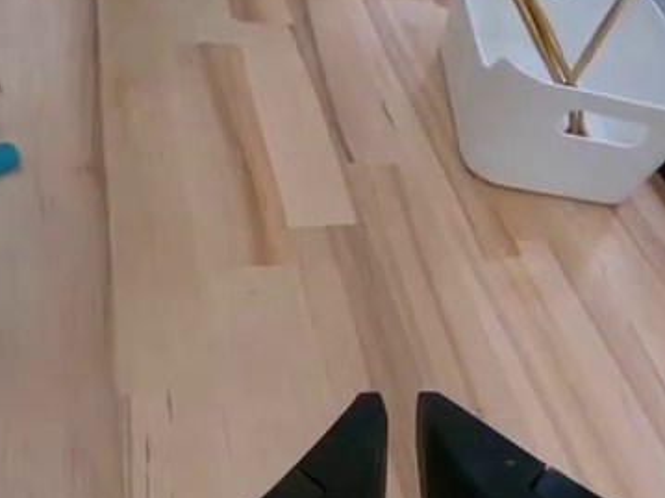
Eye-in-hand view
Prompt: Estimate the distance from the camera to the white bin @ [493, 95]. Use inches. Roughly is fine. Tell me briefly.
Response: 14 inches.

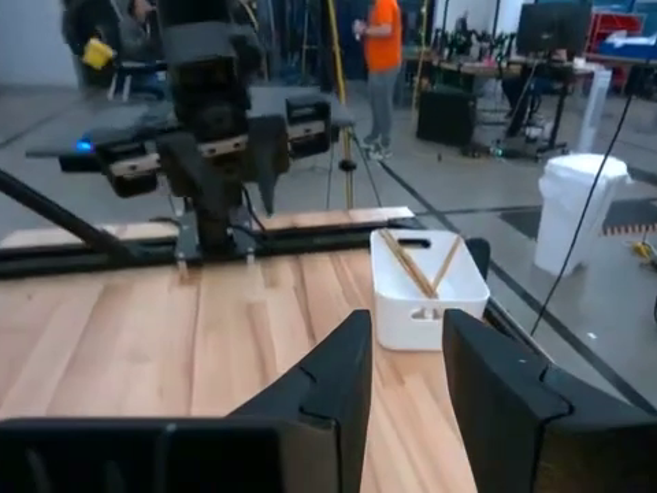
Prompt: Estimate the distance from the camera to the white bin @ [407, 310]. Use inches. Roughly is fine. Tell me briefly.
Response: 21 inches.

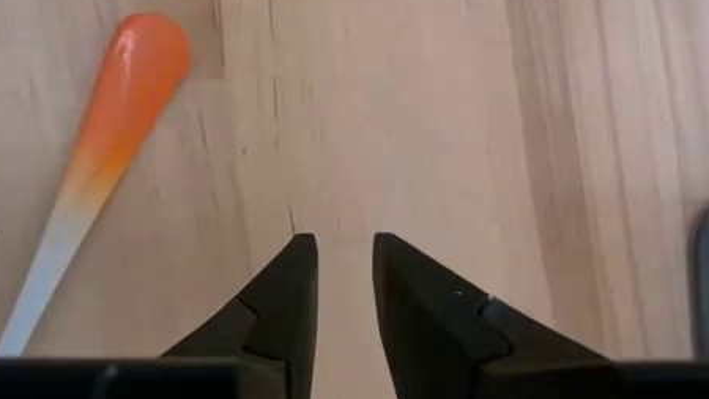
Prompt: Estimate the distance from the camera to the orange-tipped utensil @ [144, 67]. Use inches. Roughly is fine. Tell me briefly.
Response: 5 inches.

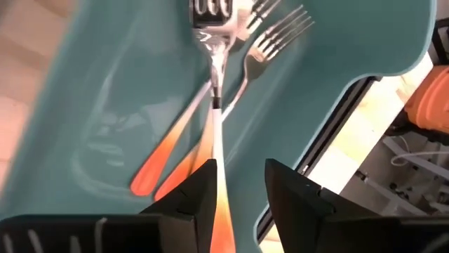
Prompt: Estimate the distance from the camera to the fork @ [270, 43]. Use inches. Roughly is fine. Tell me briefly.
Response: 6 inches.

